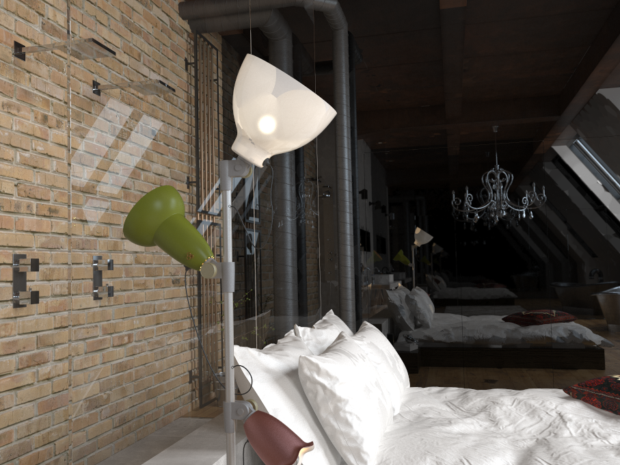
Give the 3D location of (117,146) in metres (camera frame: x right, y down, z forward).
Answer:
(-0.54, -0.24, 1.69)

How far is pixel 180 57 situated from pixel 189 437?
4.29 feet

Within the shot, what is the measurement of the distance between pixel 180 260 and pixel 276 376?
2.13ft

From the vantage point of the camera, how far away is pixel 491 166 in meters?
4.84

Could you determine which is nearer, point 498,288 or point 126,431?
point 126,431

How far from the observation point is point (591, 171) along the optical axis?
4666 millimetres

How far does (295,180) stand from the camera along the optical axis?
3.63m

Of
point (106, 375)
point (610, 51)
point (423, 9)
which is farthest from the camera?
point (423, 9)

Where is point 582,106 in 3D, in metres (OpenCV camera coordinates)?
(2.10, -0.97, 4.71)

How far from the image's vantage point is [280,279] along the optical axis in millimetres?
3240

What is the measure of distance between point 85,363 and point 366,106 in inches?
157

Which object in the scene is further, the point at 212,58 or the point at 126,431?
the point at 212,58

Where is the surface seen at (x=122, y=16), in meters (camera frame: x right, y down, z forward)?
(-0.54, -0.62, 1.75)

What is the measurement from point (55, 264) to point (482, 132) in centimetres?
337

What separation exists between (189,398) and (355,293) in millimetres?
3059

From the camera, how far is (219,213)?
2.42 metres

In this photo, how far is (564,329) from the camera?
4.65 metres

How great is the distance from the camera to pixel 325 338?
2841 millimetres

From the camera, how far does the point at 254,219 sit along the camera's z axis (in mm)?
2850

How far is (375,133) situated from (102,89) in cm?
364

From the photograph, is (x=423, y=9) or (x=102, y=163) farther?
(x=423, y=9)

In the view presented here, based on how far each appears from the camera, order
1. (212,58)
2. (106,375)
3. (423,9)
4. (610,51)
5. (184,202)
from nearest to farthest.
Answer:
(106,375) < (184,202) < (212,58) < (610,51) < (423,9)

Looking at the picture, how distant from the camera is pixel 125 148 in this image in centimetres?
173
